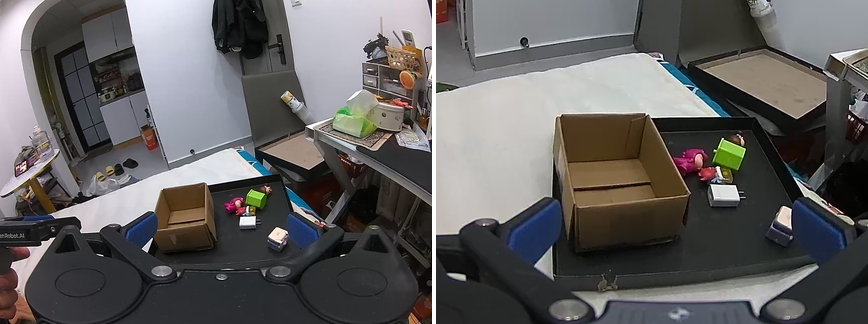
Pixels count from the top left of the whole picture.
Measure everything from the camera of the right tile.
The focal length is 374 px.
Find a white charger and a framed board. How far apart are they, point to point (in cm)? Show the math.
White charger: pixel (723, 194), depth ≈ 60.3 cm
Framed board: pixel (761, 79), depth ≈ 108.7 cm
Difference across the image ≈ 29.7 cm
Depth difference = 108.7 - 60.3 = 48.4 cm
Distance = √(difference across the image² + depth difference²) = √(29.7² + 48.4²) = 56.8 cm
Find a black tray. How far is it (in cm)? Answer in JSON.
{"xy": [720, 248], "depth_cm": 53.4}
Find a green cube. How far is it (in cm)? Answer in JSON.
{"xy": [729, 152], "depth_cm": 65.8}
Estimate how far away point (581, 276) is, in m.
0.424
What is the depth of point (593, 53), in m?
1.992
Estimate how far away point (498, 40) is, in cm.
165.1
